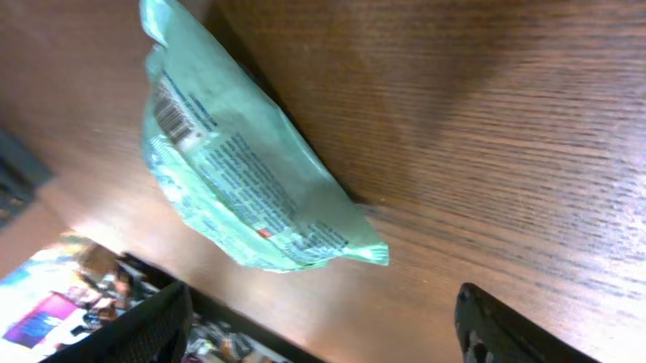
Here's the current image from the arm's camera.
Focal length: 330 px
**Would a 10 millimetres advance of the TCP along its approach vector fall short of the mint-green plastic pouch? Return a boolean.**
true

**What is the lateral distance, with direction, from the gripper tips to the mint-green plastic pouch in mm? A rough figure will do. Write numbers in words.**
thirty-one millimetres to the left

**vertical distance from gripper axis to the mint-green plastic pouch (end-effector frame) in mm? A rough figure will do. Write numbers in words.**
twenty-four millimetres up

